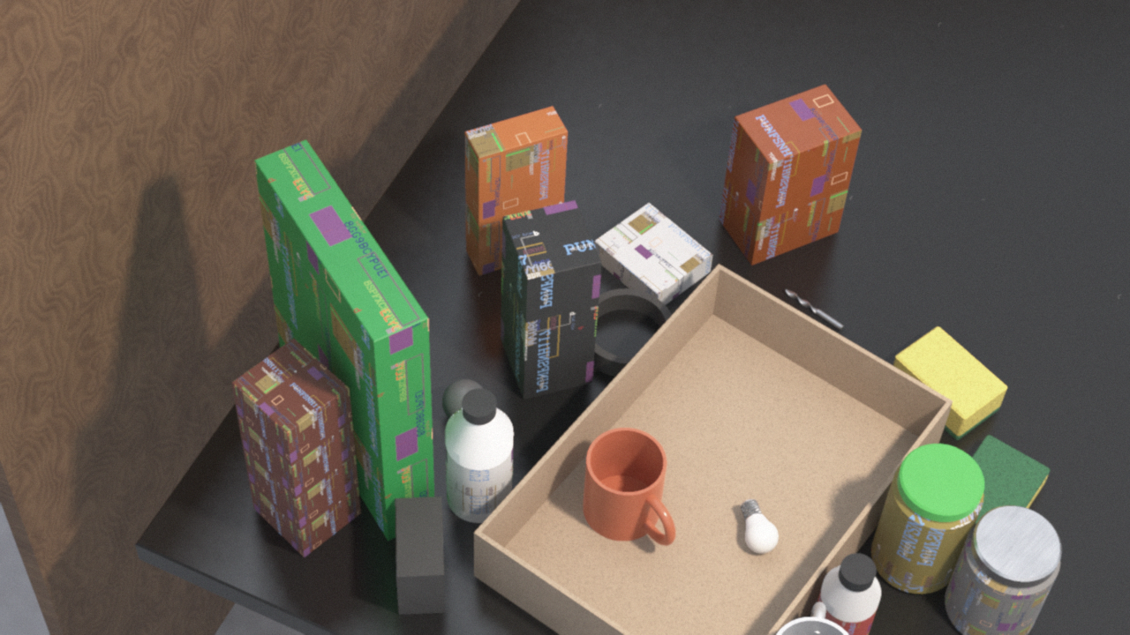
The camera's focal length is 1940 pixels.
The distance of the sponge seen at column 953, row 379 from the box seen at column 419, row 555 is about 0.54 metres.
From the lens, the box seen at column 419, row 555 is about 1.67 metres away.
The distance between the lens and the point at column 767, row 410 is 1.86 metres.
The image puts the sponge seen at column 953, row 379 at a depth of 1.84 metres.
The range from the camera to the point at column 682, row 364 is 1.88 metres.
